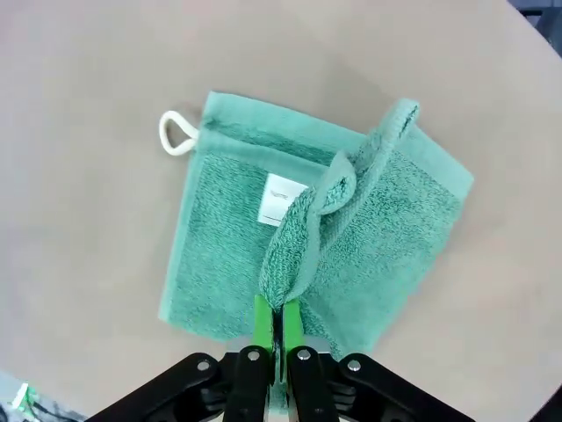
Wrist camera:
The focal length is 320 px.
Given the point at (219,324) and the towel at pixel (369,238), return the one farther from the camera.
Answer:
Farther: the point at (219,324)
Measure the straight-line distance from the point at (176,84) to the towel at pixel (369,238). Answer in cm.
Answer:
~16cm
How far back from the lens is the white label at pixel (279,198)? Answer in cm.
Answer:
21cm.
The point at (176,84) closer than 30cm to the lens? (yes/no)
Answer:
yes
